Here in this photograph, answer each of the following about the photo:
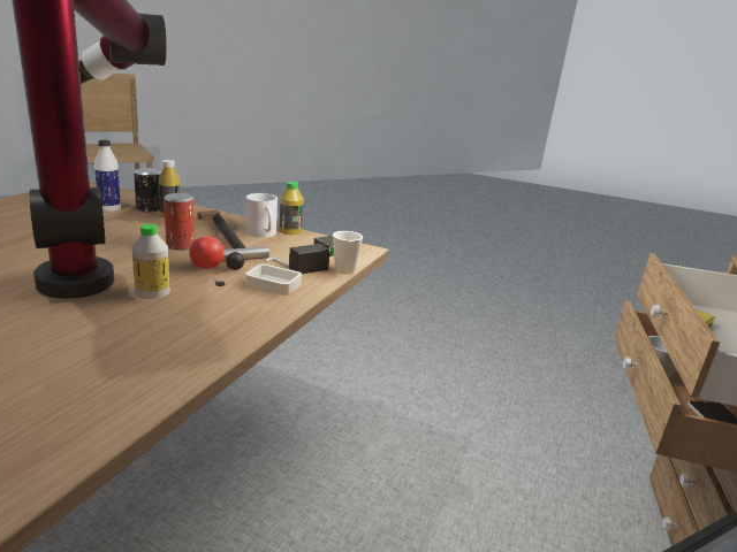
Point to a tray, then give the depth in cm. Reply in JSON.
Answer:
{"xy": [273, 275], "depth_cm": 117.5}

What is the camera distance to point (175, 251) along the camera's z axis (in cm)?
126.2

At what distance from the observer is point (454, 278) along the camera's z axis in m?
2.954

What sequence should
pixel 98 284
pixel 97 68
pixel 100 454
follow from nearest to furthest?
1. pixel 100 454
2. pixel 98 284
3. pixel 97 68

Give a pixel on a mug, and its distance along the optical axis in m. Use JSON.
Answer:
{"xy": [261, 215], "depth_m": 1.386}

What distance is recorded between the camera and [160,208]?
1475 millimetres

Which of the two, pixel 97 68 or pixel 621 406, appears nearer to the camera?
pixel 97 68

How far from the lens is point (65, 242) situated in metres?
0.974

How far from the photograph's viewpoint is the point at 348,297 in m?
2.605

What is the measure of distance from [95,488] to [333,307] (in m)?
1.876

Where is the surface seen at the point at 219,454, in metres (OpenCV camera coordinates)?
(-0.420, 0.504, 1.535)

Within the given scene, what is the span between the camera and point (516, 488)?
1559 mm

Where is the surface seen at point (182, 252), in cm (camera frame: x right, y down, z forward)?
(-43.1, -5.4, 126.0)

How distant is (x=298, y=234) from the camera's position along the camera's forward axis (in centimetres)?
146.2

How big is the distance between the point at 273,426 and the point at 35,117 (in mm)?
1115

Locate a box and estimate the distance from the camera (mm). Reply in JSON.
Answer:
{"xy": [309, 258], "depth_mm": 1205}

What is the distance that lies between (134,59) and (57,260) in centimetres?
50.6

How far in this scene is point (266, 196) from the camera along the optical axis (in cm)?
144.4

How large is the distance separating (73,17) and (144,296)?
480 millimetres

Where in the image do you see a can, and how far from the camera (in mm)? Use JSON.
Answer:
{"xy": [179, 221], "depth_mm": 1240}
